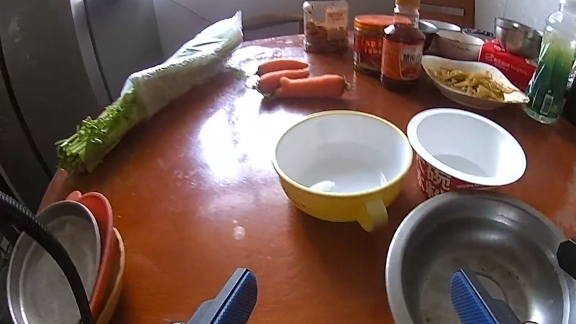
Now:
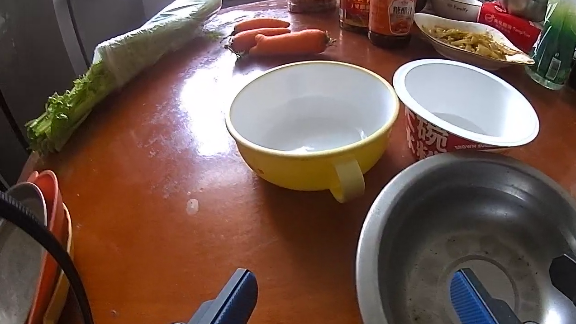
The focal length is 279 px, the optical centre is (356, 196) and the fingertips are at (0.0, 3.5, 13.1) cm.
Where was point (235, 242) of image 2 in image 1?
[281, 262]
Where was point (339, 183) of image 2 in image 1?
[368, 217]
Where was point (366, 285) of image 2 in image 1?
[394, 292]
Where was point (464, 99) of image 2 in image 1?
[465, 143]
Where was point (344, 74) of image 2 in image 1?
[365, 124]
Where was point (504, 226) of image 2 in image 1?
[498, 248]
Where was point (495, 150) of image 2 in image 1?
[488, 188]
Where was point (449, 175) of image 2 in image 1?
[453, 209]
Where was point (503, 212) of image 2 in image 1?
[497, 238]
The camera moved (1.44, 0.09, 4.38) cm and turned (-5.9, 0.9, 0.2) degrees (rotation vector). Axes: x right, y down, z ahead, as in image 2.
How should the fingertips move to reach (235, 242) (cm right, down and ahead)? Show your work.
In image 1: (281, 262)
Lens distortion: too large to triangulate
Estimated depth ≈ 15.6 cm
Right of the camera ≈ -7.3 cm
Down from the camera ≈ 2.8 cm
From the fingertips = (right, down, depth) - fingertips = (-7.3, 2.8, 15.6) - (0.0, 3.5, 13.1) = (-7.3, -0.7, 2.5) cm
Between the fingers? no
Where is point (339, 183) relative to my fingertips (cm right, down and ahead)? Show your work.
In image 1: (368, 217)
Lens distortion: small
Without the rotation = (368, 217) rotated by (5.9, -0.9, -0.2) degrees = (364, 188)
Parallax in x = 364 - 339 = 25 px
Pixels from centre = 364 - 356 = 8 px
Depth = (focal length * move right - pixels from centre * move ahead) / parallax = (279 * 1.44 - 8 * 4.38) / 25 = (401.76 - 35.04) / 25 = 366.72 / 25 = 14.7 cm
Right of the camera = (x - centre x) * depth / focal length = (339 - 356) * 14.7 / 279 = -0.9 cm
Down from the camera = (y - centre y) * depth / focal length = (183 - 196) * 14.7 / 279 = -0.7 cm
From the fingertips = (right, down, depth) - fingertips = (-0.9, -0.7, 14.7) - (0.0, 3.5, 13.1) = (-0.9, -4.2, 1.6) cm
Between the fingers? no
